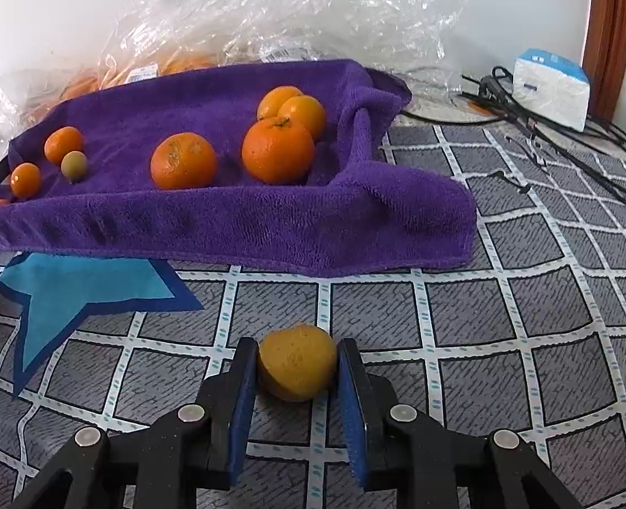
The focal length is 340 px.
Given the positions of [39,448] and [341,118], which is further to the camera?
[341,118]

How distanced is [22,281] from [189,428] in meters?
0.18

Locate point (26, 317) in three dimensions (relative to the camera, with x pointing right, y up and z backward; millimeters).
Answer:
(-162, -35, -142)

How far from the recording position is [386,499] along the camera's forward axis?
0.294 feet

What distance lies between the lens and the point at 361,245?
0.491 feet

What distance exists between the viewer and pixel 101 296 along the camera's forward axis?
0.15m

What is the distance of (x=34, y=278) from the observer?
161 mm

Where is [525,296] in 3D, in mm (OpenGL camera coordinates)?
(98, -19, -136)

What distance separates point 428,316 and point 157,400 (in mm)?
115

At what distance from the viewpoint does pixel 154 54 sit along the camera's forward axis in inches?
13.60

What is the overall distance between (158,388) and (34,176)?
22.5 cm

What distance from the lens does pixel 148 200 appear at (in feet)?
0.47

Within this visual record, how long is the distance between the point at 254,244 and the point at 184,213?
0.04 metres

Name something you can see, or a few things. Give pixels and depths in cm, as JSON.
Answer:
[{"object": "yellow fruit", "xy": [297, 370], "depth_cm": 10.1}]

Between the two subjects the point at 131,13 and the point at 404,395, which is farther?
the point at 131,13

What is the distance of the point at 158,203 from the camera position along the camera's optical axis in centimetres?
14.5

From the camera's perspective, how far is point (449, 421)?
10.5cm

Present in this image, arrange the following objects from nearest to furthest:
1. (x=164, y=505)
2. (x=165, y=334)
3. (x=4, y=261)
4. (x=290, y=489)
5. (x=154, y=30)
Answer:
(x=164, y=505)
(x=290, y=489)
(x=165, y=334)
(x=4, y=261)
(x=154, y=30)
